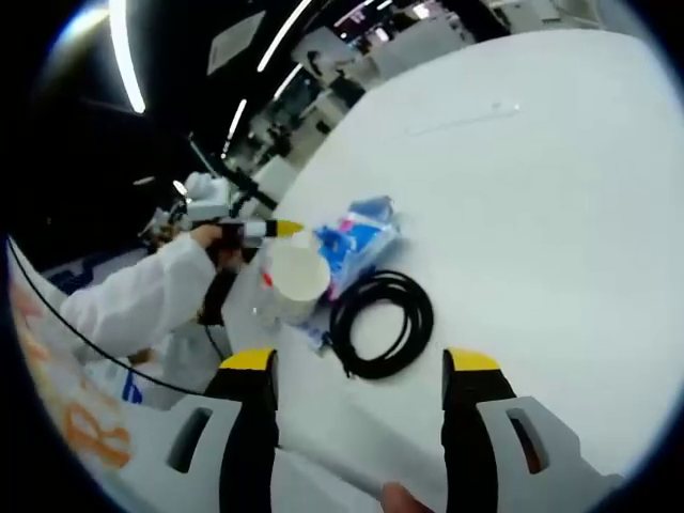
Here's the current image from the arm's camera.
Q1. What's the depth to point <331, 436> in centimeters?
A1. 17.7 centimetres

Q2. What's the range from the camera to point <295, 218> in centimeters?
A2. 57.6 centimetres

Q3. Does the gap between the lens and point <361, 228> exceed 50 centimetres? True or false?
A3. false

Q4. Does point <285, 97> fall at a range of less than 950 centimetres from the camera? True or false?
A4. true

Q5. Of point <390, 404> and point <351, 299>, which is a longer way from the camera?
A5. point <351, 299>

Q6. Tell me the distance between point <285, 97> and point <295, 218>. Report lengths in centimeters.
A6. 477.5 centimetres

Q7. Estimate, in the real 3D scene, the distance from point <361, 228> to point <390, 404>. Report lengths in centimeters.
A7. 20.4 centimetres

